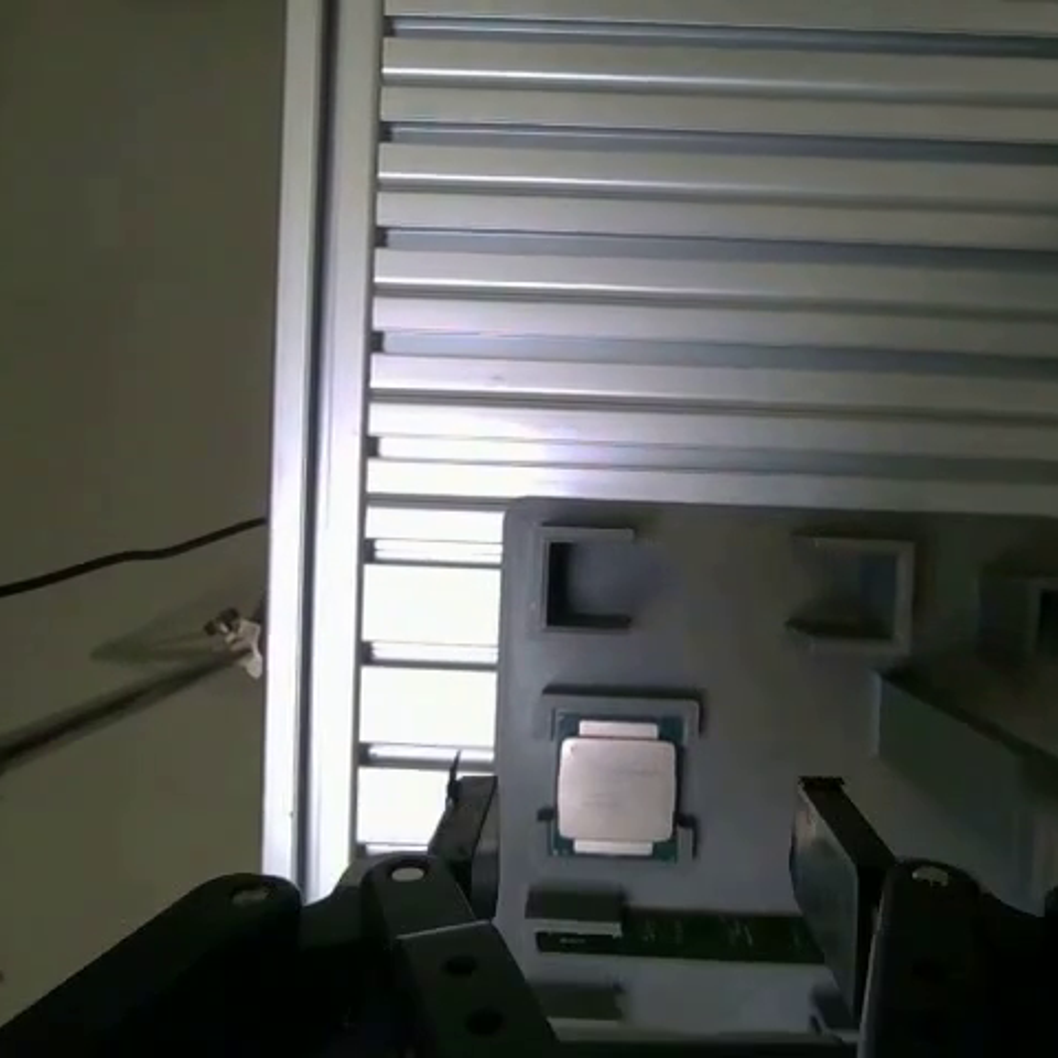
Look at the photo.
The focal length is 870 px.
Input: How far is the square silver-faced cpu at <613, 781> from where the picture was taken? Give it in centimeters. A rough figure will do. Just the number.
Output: 32
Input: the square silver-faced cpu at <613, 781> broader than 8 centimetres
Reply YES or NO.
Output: NO
